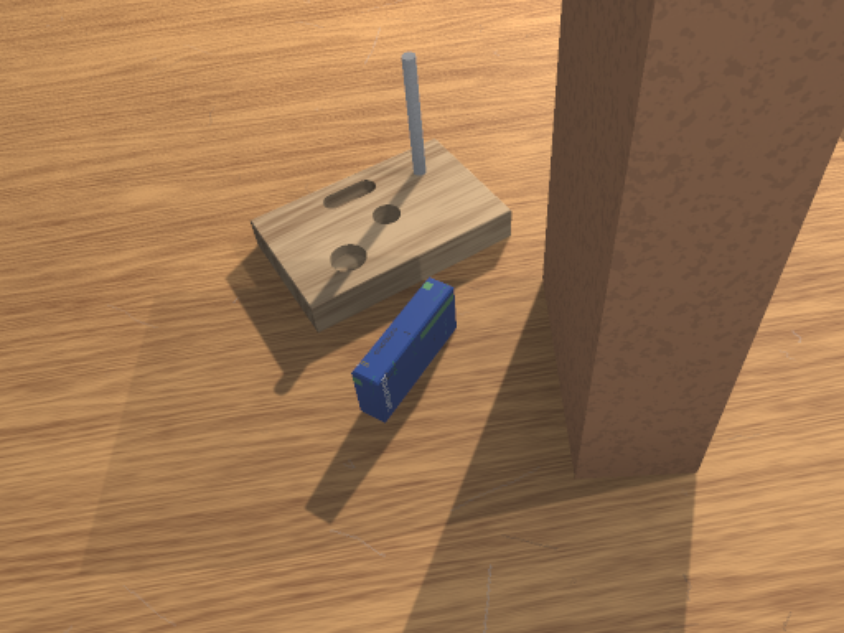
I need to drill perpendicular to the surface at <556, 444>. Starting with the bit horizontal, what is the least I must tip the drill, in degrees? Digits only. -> 90
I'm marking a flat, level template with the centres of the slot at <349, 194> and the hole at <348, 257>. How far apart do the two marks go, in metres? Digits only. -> 0.043
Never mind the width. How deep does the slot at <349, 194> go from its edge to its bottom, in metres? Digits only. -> 0.006
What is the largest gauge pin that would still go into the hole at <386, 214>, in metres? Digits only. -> 0.014
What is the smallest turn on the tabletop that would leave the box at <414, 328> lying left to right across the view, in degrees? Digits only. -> 58
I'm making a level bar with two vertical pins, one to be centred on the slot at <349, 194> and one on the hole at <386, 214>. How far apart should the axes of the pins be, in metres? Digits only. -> 0.024
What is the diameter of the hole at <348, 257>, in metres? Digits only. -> 0.017
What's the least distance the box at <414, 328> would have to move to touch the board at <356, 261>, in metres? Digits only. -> 0.022
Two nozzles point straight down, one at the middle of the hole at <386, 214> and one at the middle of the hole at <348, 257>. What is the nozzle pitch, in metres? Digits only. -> 0.032
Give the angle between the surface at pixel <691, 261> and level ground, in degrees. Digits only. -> 90
